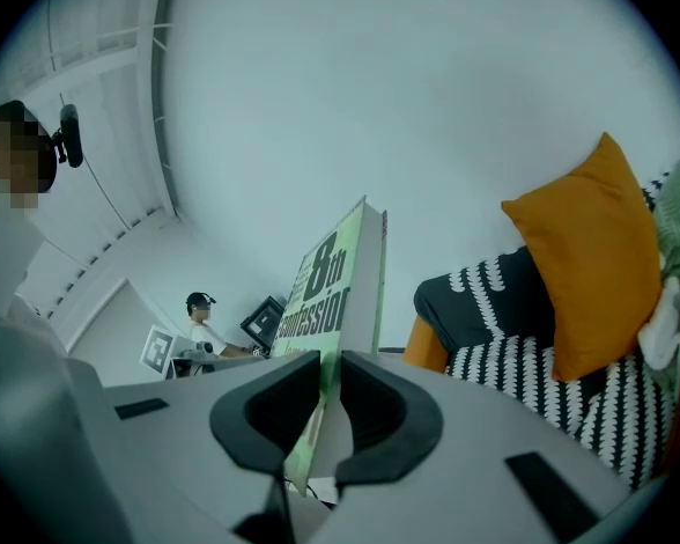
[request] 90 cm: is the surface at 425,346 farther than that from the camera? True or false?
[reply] false
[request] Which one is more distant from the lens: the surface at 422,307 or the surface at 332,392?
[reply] the surface at 422,307
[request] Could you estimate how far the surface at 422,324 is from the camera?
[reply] approximately 68 cm
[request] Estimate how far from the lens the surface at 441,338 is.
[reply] approximately 63 cm
